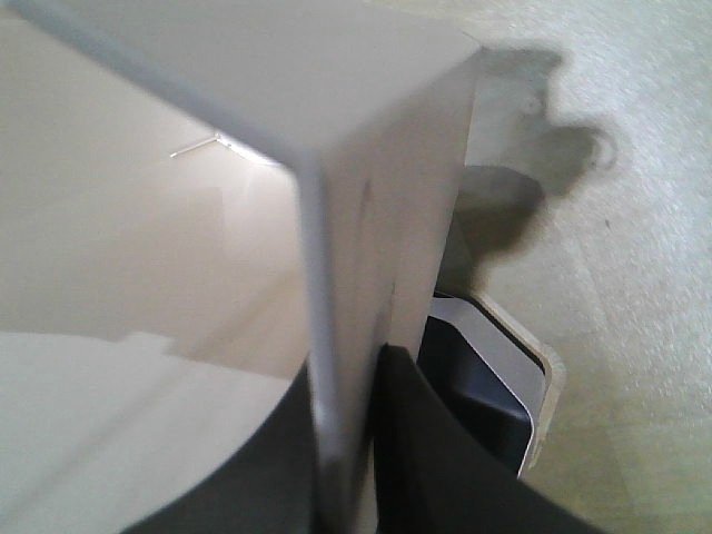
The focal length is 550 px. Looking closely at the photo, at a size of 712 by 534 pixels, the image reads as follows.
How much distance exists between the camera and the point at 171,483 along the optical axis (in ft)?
0.79

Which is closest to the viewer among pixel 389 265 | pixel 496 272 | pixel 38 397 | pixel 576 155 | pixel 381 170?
pixel 381 170

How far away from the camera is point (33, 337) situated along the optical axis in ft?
0.88

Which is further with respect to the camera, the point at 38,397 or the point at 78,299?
the point at 78,299

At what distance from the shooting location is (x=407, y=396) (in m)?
0.09

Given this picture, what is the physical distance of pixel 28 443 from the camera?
0.22 metres

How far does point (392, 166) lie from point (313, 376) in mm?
57

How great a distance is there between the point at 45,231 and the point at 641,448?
846 mm

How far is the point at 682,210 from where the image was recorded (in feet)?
2.21

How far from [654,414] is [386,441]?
860 millimetres

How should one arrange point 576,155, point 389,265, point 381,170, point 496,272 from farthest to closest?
point 496,272, point 576,155, point 389,265, point 381,170

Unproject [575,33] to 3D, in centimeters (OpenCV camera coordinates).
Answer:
(25.6, -25.3, 65.8)

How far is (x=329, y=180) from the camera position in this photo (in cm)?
8.3

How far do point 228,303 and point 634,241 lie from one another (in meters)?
0.54

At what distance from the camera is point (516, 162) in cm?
73.8

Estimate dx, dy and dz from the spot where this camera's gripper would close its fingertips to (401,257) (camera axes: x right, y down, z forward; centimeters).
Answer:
(1.4, -2.7, 5.5)

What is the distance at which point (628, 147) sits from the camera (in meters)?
0.67

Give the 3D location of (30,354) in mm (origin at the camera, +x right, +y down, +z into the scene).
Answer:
(-152, 49, 258)

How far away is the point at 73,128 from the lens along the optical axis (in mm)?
390

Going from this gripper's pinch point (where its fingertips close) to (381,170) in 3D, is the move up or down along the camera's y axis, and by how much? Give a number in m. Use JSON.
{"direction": "up", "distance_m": 0.047}

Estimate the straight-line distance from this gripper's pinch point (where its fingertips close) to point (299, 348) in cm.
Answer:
23.0

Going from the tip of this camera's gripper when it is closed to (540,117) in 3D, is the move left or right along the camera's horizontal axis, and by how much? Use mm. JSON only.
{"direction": "right", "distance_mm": 223}

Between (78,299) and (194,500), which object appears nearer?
(194,500)

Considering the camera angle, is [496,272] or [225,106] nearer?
[225,106]

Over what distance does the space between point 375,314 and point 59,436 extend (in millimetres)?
173

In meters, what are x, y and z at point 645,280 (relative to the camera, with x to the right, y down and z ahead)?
(0.361, 0.041, 0.702)

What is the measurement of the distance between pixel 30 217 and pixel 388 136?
300mm
